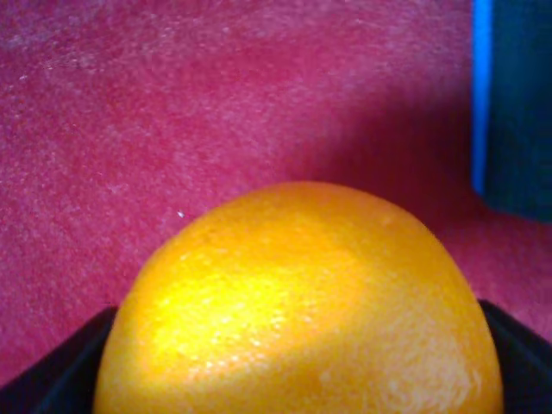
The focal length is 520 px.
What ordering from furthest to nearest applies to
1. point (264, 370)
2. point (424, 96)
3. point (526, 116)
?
point (424, 96) → point (526, 116) → point (264, 370)

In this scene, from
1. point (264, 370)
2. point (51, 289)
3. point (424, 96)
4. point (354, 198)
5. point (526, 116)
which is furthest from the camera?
point (51, 289)

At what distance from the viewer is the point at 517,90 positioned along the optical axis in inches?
7.16

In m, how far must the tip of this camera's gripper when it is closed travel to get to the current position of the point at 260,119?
0.109

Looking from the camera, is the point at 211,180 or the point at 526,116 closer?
the point at 526,116

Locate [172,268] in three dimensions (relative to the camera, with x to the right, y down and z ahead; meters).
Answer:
(-0.018, 0.010, 0.088)

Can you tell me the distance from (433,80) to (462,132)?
0.025 metres

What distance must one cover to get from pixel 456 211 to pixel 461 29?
0.074 m

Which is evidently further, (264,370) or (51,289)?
(51,289)

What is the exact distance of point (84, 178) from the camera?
218 mm

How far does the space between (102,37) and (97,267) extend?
9.9 cm

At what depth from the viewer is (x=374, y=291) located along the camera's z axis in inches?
3.10

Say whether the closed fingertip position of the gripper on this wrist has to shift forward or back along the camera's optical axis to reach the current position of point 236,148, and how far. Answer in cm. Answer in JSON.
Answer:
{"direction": "forward", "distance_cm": 9.0}

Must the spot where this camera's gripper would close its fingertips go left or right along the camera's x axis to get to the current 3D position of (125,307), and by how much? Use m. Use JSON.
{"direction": "left", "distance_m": 0.031}

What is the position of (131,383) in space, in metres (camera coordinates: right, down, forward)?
(-0.023, 0.027, 0.081)

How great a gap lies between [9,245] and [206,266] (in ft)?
0.589

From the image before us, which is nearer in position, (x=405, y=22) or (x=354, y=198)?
(x=354, y=198)

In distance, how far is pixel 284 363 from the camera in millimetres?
75

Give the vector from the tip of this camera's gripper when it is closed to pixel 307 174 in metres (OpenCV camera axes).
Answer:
(0.008, -0.045, 0.094)

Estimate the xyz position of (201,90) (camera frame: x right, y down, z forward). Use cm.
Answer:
(-3.1, -4.7, 20.4)

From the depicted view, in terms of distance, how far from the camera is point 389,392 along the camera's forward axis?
0.243 ft

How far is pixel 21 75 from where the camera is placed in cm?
20.2

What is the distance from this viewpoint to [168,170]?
0.217 m

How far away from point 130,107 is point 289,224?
0.140 meters

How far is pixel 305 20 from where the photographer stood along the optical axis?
194mm

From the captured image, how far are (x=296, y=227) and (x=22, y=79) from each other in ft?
0.533

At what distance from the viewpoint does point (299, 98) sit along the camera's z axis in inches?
8.10
